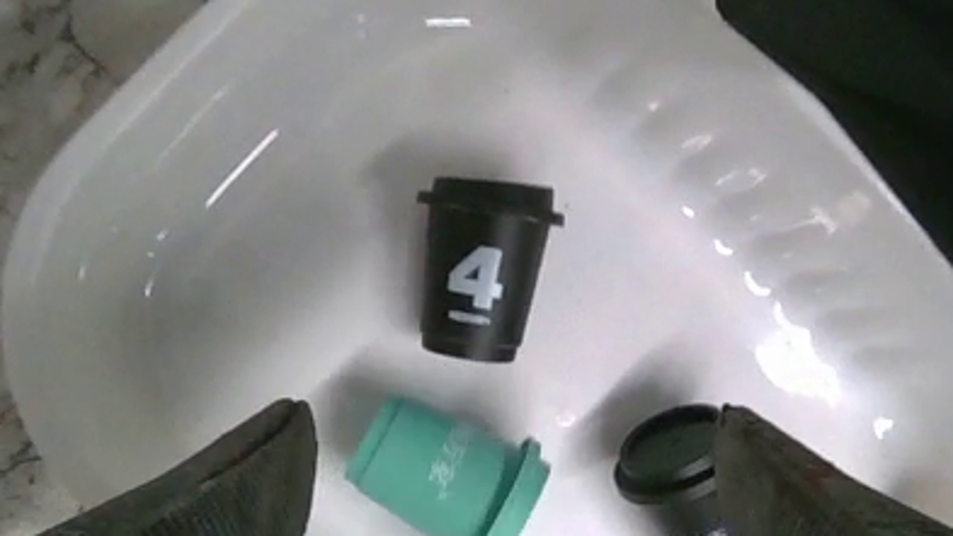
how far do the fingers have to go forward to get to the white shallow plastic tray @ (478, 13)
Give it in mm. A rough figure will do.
145mm

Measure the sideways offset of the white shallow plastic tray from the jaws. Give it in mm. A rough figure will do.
6mm left

